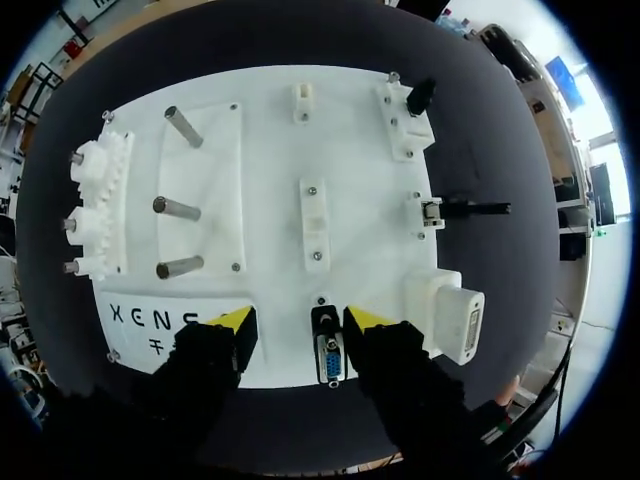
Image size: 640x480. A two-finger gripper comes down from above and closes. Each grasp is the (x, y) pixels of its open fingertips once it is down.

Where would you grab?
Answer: [[276, 104], [326, 102]]

